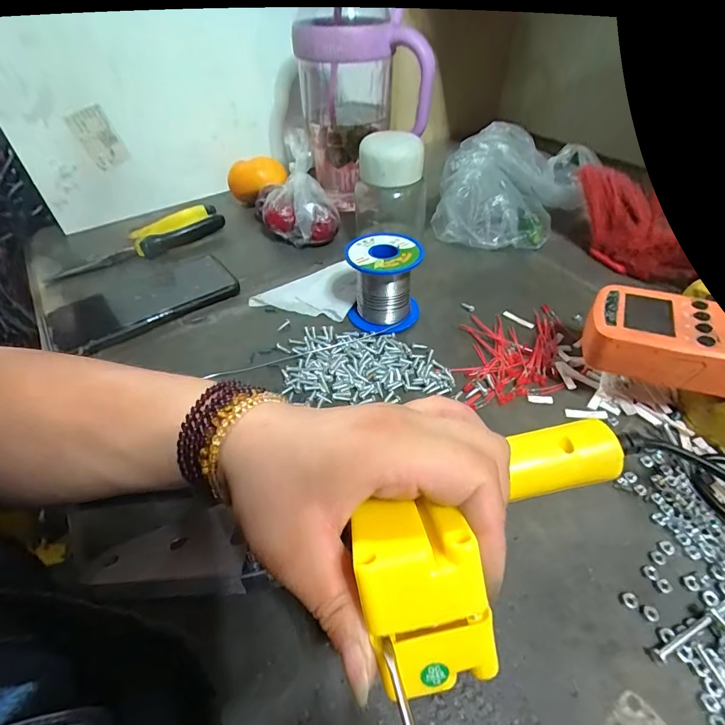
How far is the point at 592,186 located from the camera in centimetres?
42.1

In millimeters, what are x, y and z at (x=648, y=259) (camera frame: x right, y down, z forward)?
(282, -102, 387)

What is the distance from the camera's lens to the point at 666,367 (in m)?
0.246

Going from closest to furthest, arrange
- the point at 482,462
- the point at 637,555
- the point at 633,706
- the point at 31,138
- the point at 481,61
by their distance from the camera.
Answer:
the point at 482,462 < the point at 633,706 < the point at 637,555 < the point at 31,138 < the point at 481,61

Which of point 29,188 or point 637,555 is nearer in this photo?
point 637,555

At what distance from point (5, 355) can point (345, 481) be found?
0.225 meters

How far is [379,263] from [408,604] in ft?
0.791

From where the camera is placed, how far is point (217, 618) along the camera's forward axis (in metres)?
0.196

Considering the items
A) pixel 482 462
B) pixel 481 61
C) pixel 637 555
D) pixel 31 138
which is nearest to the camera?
pixel 482 462

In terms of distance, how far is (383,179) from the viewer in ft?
1.252

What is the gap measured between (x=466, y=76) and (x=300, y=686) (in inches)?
35.56

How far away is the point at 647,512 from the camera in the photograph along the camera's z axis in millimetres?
236

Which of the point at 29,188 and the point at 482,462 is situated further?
the point at 29,188

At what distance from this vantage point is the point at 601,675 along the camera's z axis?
18.3 centimetres

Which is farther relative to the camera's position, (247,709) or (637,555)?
(637,555)

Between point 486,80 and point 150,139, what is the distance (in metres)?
0.625

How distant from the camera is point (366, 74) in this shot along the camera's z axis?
17.63 inches

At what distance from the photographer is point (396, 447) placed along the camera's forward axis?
0.142 metres

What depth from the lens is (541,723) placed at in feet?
0.558

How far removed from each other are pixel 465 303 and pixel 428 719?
30.1 cm

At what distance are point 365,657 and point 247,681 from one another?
0.091 m

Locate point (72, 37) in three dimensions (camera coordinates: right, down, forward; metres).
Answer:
(-0.275, -0.308, 0.373)

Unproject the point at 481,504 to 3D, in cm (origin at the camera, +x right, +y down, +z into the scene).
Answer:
(4.2, 5.0, 13.8)
